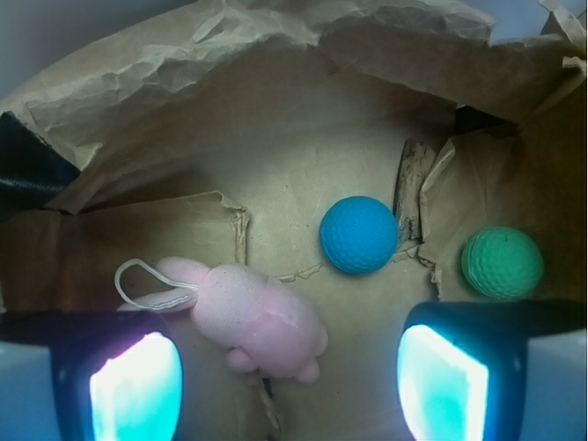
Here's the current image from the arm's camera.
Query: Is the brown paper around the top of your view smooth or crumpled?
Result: Crumpled
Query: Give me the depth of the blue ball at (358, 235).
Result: Estimated at 14.9 cm.
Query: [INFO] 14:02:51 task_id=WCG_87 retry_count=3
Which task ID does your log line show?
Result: The task ID in the log line is WCG_87.
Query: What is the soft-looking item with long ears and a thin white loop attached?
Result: A pink toy bunny
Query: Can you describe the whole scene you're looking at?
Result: I'm looking down into a space lined with crumpled, torn brown paper or cardboard. A few small toy-like items lie on it, including two dimpled balls and a pink figure with a cord loop. The glowing tips of my gripper show at the bottom left and bottom right.
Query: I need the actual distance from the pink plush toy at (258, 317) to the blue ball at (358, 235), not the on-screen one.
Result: Straight line: 6.2 cm.
